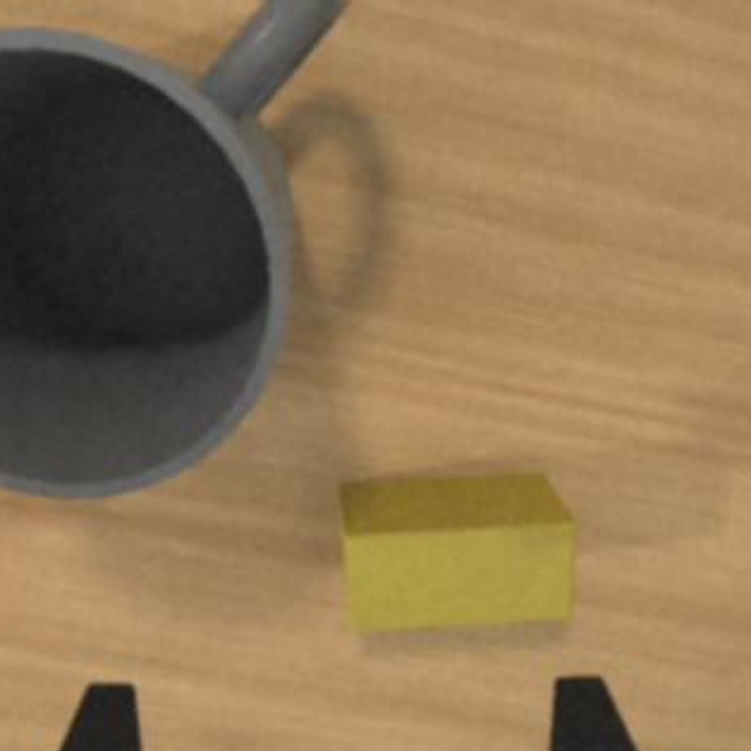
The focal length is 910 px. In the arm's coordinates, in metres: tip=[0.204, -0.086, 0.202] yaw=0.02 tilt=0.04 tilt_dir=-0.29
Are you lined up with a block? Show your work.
Block: pixel (455, 551)
Going straight down, the gripper lands at: (329, 507)
Offset right in the picture ≈ 0.034 m
Offset up in the picture ≈ 0.003 m
Picture right, in the arm's axes = (cos(yaw), sin(yaw)) = (cos(0.02), sin(0.02)) = (1.000, 0.020)
Picture up, in the arm's axes = (-sin(yaw), cos(yaw)) = (-0.020, 1.000)
Move = offset right × picture right + offset up × picture up = 0.034 × (1.000, 0.020) + 0.003 × (-0.020, 1.000) = (0.034, 0.004) m
New position = tip + move = (0.204, -0.086) + (0.034, 0.004) = (0.238, -0.082) m
Length of the move = √(0.034² + 0.004²) = 0.034 m
Lined up (within 0.02 m)? 0.034 ≥ 0.02, so no
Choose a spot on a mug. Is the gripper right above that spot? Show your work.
Mug: pixel (65, 249)
Going straight down, the gripper lands at: (329, 507)
Offset right in the picture ≈ -0.072 m
Offset up in the picture ≈ 0.083 m
Picture right, in the arm's axes = (cos(yaw), sin(yaw)) = (cos(0.02), sin(0.02)) = (1.000, 0.020)
Picture up, in the arm's axes = (-sin(yaw), cos(yaw)) = (-0.020, 1.000)
Move = offset right × picture right + offset up × picture up = -0.072 × (1.000, 0.020) + 0.083 × (-0.020, 1.000) = (-0.074, 0.082) m
New position = tip + move = (0.204, -0.086) + (-0.074, 0.082) = (0.130, -0.004) m
Length of the move = √((-0.074)² + 0.082²) = 0.110 m
Lined up (within 0.02 m)? 0.110 ≥ 0.02, so no
